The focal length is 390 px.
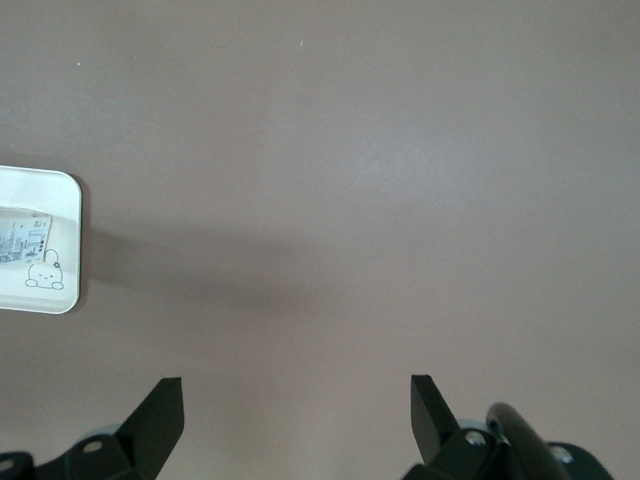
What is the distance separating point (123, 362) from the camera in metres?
0.613

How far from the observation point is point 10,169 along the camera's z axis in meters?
0.573

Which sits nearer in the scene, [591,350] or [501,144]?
[501,144]

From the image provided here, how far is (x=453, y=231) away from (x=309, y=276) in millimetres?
226

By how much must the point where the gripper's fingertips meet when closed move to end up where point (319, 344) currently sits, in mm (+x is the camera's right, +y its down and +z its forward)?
(6, 101, 439)

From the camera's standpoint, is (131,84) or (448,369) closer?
(131,84)

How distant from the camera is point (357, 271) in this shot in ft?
1.927

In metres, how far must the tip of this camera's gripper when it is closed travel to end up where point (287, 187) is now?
0.435

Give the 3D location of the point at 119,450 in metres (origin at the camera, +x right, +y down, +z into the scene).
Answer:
(-0.054, 0.056, 0.103)

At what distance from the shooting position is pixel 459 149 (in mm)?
562

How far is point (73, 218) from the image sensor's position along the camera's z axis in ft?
1.900

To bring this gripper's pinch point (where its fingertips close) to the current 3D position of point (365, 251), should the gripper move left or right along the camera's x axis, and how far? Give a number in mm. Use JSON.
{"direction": "right", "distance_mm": 75}

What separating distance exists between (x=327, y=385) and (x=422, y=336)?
168mm

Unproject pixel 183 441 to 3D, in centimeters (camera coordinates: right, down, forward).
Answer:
(-22.8, 32.7, 62.8)

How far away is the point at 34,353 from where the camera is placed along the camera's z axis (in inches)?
24.14

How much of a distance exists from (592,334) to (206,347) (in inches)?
23.65

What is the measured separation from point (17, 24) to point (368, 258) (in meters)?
0.609

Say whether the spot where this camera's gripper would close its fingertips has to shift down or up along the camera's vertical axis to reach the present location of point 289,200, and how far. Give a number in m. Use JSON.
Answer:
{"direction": "up", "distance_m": 0.121}

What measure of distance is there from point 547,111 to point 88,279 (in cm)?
73.2

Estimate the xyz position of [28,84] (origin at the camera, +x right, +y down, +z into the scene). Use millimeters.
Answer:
(-430, -230, 561)

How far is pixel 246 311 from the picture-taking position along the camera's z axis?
0.598 meters

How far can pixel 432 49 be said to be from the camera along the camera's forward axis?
545 mm

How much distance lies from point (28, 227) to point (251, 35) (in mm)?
416

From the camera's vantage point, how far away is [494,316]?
0.592 meters

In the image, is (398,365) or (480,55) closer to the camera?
(480,55)
